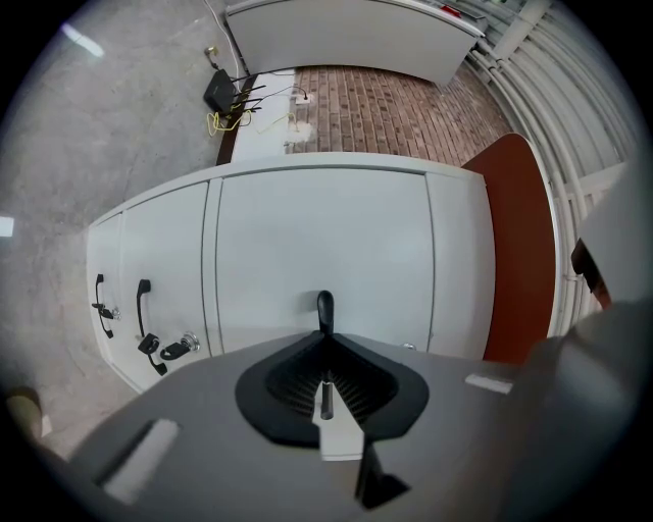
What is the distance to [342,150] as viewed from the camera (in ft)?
2.212

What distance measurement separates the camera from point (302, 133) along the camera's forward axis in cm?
68.5

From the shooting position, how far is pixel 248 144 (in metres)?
0.650

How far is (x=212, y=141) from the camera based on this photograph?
56.9 cm

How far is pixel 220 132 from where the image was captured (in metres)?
0.602

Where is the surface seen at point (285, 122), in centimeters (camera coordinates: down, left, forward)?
(-75.3, 21.0, 68.3)

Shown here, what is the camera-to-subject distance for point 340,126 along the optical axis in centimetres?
68.0

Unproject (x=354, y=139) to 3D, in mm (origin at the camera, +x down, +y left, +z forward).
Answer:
(-615, -162, 674)

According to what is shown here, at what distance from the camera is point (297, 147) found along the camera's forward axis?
683mm

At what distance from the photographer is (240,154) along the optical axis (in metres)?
0.643

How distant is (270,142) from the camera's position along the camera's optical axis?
669mm

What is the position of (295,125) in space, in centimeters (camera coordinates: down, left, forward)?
(-72.7, 15.1, 68.9)
